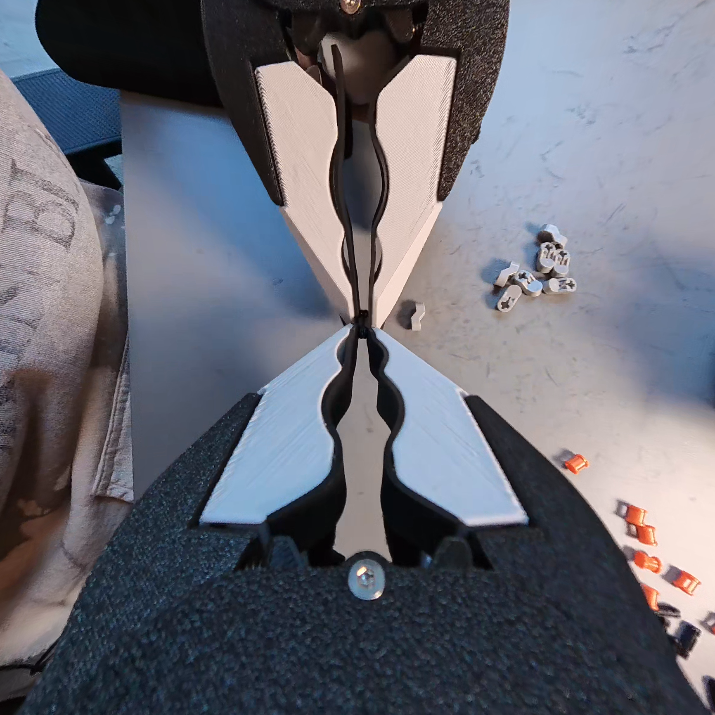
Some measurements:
pixel (576,287) distance to camera (cm) = 18
pixel (673,582) z-depth (cm) = 15
camera depth of pixel (154,370) (cm) = 19
estimated depth of pixel (218,358) (cm) = 19
pixel (594,156) depth value (cm) = 19
pixel (225,341) distance from lens (cm) = 19
